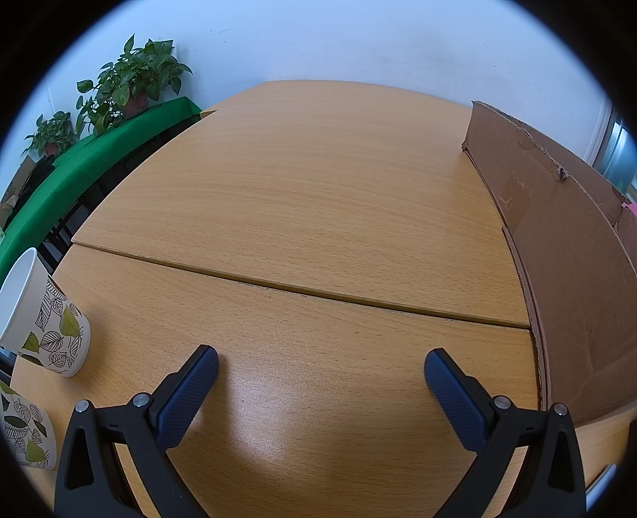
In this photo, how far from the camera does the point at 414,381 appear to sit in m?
0.095

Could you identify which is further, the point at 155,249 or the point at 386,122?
the point at 386,122

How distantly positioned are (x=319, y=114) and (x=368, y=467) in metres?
0.387

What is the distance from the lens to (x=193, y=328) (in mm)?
109

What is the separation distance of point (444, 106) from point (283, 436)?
2.221 ft

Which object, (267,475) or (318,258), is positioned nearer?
(267,475)

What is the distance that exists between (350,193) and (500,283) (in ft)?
0.399

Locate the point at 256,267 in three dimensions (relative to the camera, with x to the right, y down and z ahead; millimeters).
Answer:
(-34, -4, 129)

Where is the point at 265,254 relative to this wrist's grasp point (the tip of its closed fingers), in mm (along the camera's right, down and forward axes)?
(-30, -47, 4)

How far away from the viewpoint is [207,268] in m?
0.130

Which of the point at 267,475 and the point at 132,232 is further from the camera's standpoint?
the point at 132,232

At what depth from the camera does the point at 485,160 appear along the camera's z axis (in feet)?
0.644

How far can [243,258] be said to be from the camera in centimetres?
13.3

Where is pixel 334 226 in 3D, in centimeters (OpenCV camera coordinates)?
(0.9, -3.0, 14.8)

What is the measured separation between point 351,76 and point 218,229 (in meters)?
0.739

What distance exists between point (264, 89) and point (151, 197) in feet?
1.675

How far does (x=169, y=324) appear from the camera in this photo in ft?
0.357

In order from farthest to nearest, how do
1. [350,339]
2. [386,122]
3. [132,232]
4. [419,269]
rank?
[386,122]
[132,232]
[419,269]
[350,339]

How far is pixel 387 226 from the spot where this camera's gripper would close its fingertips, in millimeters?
81

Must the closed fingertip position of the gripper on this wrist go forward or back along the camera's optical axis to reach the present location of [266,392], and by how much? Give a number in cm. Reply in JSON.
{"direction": "back", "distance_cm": 3.8}

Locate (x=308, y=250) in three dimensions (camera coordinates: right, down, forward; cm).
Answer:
(-0.6, -1.4, 13.6)

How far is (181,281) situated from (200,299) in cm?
2.0

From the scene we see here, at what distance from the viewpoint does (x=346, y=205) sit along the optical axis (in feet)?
0.530

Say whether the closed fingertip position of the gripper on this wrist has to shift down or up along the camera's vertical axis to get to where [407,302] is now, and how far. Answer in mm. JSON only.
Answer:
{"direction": "up", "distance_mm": 21}

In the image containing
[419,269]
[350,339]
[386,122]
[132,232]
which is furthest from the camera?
[386,122]

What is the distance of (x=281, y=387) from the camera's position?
9.4 centimetres

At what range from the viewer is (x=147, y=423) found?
50mm
